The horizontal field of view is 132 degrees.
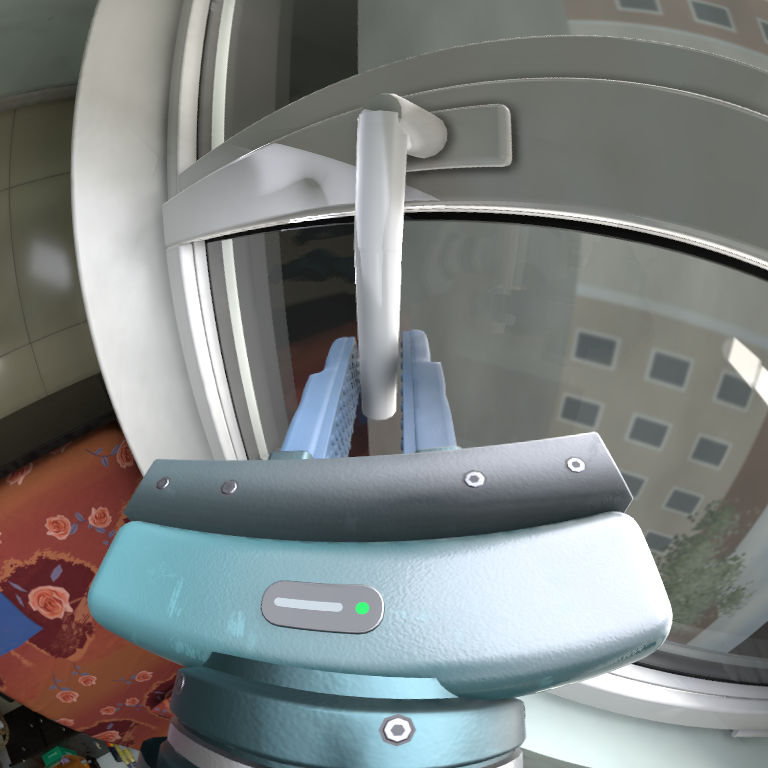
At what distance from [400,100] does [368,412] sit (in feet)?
0.404

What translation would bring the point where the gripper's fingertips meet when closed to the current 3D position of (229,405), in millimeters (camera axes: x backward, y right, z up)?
(-292, -221, -45)

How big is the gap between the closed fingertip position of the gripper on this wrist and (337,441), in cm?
6.1

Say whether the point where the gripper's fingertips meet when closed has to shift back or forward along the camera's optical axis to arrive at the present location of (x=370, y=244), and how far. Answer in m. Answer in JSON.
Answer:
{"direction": "back", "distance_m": 0.046}

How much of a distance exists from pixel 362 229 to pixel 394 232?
0.011 m

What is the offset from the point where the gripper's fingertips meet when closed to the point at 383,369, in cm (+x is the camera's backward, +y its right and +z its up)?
(2.1, 0.1, -0.9)

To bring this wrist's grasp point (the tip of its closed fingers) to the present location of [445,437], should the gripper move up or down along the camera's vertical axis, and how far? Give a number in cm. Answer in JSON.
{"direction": "down", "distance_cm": 2.8}

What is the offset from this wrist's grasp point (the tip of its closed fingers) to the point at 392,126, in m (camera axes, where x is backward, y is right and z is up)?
(0.065, 0.004, 0.070)

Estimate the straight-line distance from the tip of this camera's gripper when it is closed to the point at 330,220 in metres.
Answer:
0.131

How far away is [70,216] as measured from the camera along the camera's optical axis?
2.412 ft

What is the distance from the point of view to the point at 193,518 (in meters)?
0.057

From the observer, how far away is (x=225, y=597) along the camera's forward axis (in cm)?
4.2

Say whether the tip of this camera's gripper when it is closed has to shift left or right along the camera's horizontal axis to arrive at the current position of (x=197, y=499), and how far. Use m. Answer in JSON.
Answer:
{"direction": "left", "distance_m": 0.039}

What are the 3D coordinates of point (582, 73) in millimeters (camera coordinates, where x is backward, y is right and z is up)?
(-83, 89, 139)

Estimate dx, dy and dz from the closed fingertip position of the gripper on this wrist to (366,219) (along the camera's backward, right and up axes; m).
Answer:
(0.049, -0.005, 0.041)

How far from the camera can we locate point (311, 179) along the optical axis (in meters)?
0.172

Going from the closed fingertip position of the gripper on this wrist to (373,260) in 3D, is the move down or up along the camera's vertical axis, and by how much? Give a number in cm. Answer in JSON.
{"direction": "up", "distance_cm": 2.8}

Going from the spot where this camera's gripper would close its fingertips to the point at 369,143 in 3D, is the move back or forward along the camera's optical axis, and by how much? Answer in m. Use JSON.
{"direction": "back", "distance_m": 0.062}

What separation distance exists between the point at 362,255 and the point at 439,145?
5.9 cm

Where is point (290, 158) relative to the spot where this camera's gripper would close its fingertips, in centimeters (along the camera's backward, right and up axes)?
(-2.3, -5.9, 13.1)
